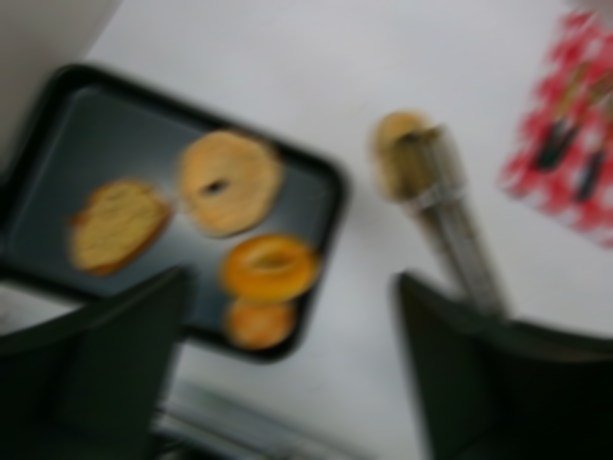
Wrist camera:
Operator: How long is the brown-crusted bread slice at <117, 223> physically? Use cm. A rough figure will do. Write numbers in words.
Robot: ten centimetres
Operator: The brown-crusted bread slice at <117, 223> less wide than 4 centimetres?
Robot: no
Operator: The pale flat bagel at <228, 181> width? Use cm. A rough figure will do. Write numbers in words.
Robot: eleven centimetres
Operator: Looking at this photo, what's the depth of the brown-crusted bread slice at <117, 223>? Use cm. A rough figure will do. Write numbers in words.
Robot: thirty-eight centimetres
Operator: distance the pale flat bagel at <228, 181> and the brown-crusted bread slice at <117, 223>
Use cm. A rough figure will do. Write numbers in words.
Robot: twelve centimetres
